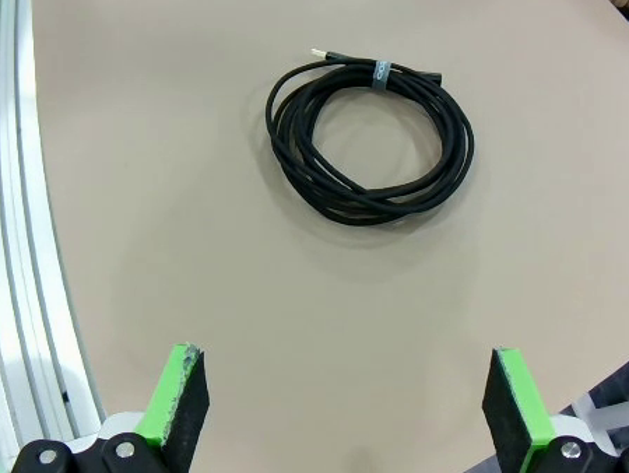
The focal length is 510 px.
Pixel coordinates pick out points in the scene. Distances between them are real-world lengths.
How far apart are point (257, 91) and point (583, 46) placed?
32.5 cm

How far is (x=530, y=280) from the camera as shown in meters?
0.323

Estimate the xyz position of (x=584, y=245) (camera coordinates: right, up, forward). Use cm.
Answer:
(20.0, -0.8, 33.7)

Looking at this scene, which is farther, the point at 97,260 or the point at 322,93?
the point at 322,93

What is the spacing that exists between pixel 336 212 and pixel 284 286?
0.194ft

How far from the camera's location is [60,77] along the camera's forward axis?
36.6 centimetres

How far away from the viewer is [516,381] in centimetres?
11.2

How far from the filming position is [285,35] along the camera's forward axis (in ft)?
1.299

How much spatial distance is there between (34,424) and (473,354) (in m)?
0.379

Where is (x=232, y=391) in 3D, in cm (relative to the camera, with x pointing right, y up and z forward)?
(-4.8, -9.0, 28.2)

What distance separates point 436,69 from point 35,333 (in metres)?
0.433

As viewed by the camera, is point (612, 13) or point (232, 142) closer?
point (232, 142)

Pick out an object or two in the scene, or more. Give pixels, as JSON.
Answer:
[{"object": "coiled black cable", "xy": [368, 139]}]

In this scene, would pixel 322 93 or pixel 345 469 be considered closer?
pixel 345 469

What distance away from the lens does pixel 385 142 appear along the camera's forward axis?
359 millimetres

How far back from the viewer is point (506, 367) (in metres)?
0.117

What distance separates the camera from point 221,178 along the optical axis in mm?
337

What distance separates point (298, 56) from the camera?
1.270 ft
